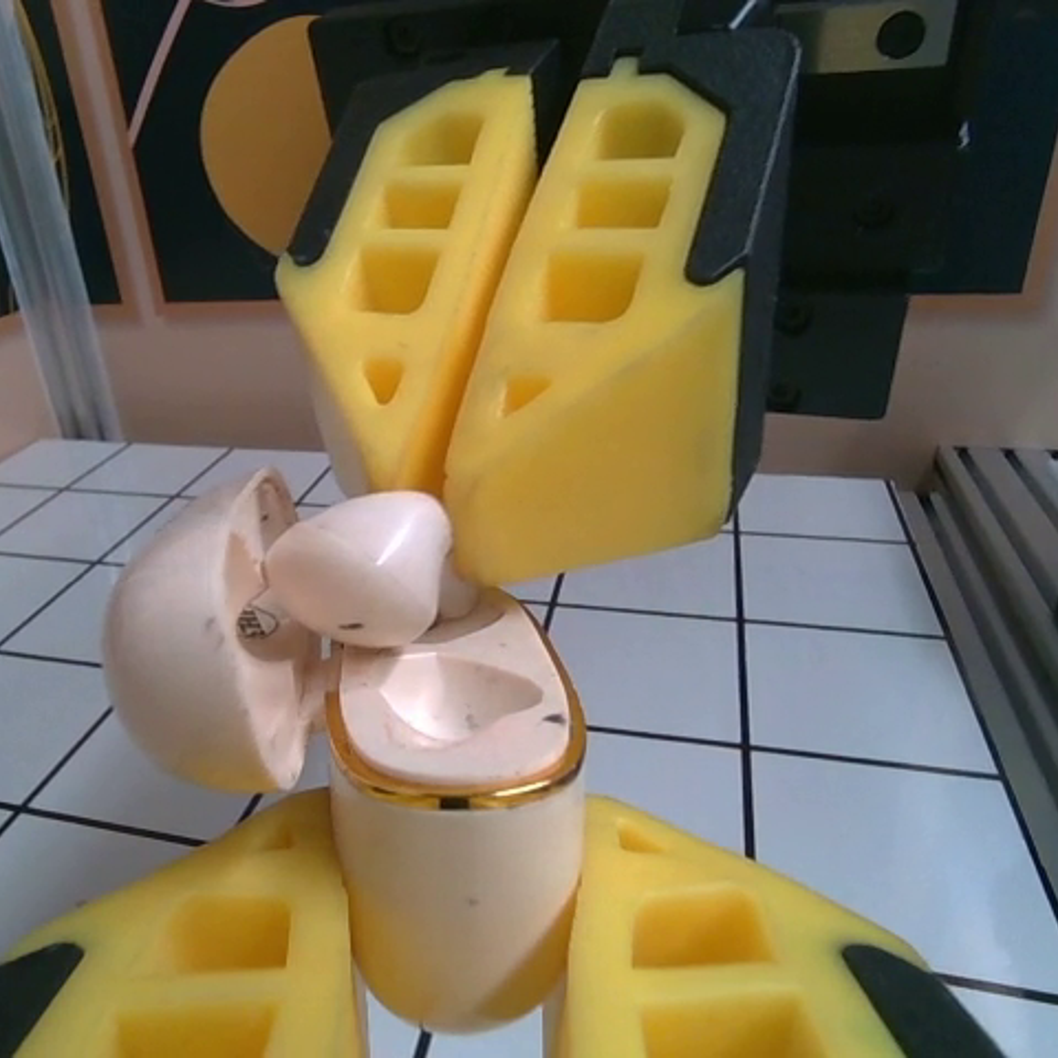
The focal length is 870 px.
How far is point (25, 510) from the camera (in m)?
0.655
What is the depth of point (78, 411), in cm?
81.5
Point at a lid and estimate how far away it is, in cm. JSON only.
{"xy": [208, 666], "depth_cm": 6.7}
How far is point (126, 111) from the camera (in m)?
0.696
